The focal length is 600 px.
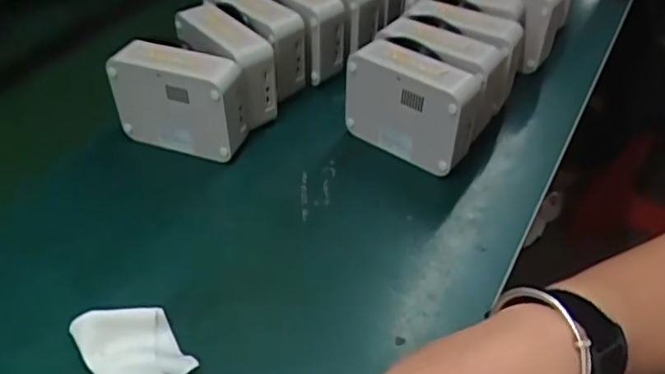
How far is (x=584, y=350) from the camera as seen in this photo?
0.284 meters

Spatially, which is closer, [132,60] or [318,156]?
[132,60]

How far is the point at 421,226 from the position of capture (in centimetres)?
56.2

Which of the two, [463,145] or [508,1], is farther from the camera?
[508,1]

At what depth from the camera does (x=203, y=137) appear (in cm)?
59.7

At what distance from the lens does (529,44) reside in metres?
0.650

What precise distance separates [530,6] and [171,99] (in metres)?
0.386

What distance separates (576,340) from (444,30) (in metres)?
0.395

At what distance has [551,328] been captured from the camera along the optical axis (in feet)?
0.955

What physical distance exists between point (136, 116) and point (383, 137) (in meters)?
0.252

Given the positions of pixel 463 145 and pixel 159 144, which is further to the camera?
pixel 159 144

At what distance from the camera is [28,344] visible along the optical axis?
45.5 cm

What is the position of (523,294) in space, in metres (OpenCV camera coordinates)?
(0.101, 0.057, 0.318)

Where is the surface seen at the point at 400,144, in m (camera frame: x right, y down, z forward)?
(0.067, -0.042, 0.592)

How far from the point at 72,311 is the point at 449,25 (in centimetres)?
44.1

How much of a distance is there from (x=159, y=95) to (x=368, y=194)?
22.4 centimetres

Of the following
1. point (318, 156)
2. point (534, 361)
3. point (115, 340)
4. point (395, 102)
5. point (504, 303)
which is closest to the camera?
point (534, 361)

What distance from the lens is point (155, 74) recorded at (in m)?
0.565

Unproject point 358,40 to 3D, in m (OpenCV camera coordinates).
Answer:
(0.029, -0.162, 0.666)

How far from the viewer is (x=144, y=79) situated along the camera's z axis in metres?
0.575

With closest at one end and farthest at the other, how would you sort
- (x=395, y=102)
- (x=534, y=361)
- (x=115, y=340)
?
(x=534, y=361) < (x=115, y=340) < (x=395, y=102)

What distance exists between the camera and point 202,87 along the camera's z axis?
553mm

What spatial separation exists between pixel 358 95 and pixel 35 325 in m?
0.346
